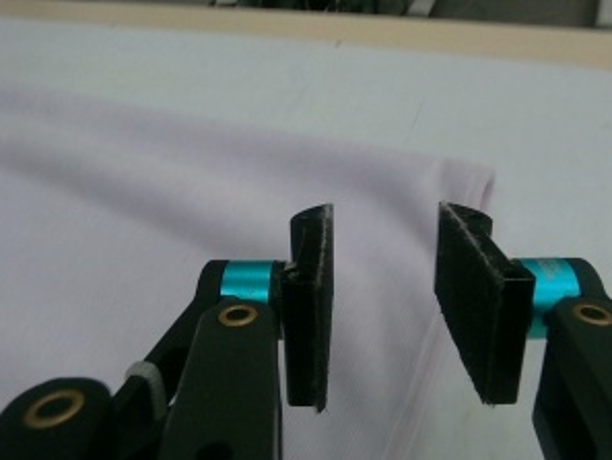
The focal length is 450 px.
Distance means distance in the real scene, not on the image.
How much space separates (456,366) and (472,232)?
0.082 metres

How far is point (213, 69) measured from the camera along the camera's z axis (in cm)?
30.1

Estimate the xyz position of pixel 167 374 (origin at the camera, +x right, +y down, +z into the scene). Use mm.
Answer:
(-21, 22, 71)

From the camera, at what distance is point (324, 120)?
0.245 metres

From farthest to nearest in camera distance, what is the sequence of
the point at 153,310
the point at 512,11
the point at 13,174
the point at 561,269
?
the point at 512,11, the point at 13,174, the point at 153,310, the point at 561,269

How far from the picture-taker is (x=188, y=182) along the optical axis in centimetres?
23.3

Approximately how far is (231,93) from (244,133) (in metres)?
0.042

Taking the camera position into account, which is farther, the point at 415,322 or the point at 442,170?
the point at 442,170

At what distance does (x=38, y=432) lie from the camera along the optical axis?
53mm

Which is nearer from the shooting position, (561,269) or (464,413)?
(561,269)

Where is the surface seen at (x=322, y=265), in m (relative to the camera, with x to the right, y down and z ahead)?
(0.003, 0.006, 0.080)

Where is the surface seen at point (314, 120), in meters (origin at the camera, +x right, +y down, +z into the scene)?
(0.005, -0.060, 0.247)

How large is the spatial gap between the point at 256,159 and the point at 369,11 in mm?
1562

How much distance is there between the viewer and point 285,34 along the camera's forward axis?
0.344 metres

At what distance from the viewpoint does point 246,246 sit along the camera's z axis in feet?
0.654

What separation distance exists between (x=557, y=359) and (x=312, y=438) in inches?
3.89

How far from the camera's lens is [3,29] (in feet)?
1.341

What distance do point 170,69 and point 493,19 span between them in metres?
1.461

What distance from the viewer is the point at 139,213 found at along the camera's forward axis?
0.225 m

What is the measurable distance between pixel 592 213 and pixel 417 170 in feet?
0.251

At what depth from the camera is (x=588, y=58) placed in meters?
0.269

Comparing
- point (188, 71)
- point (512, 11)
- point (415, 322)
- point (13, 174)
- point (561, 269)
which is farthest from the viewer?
point (512, 11)
